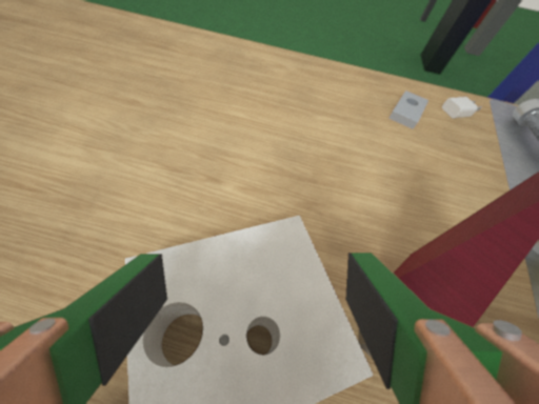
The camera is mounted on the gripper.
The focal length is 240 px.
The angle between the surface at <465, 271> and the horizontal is 90 degrees.
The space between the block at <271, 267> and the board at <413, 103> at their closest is 9 inches.
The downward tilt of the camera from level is 55 degrees.
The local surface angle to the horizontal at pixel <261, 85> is 0 degrees.
